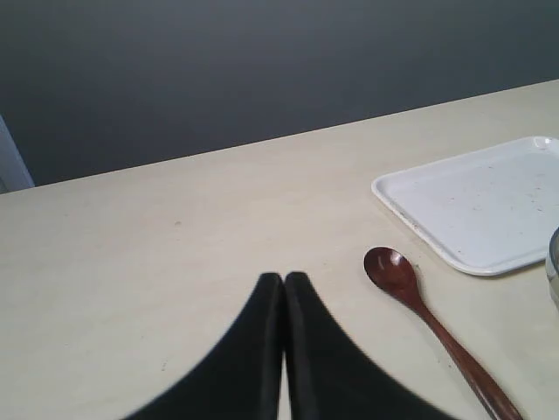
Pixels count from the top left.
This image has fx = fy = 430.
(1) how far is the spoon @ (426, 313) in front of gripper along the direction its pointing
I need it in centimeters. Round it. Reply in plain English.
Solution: The fingertips would draw even with the spoon @ (426, 313) after a forward move of 19 cm.
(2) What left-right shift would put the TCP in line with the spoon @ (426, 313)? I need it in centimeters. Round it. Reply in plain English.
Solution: Relative to the jaws, the side-to-side position of the spoon @ (426, 313) is 12 cm right.
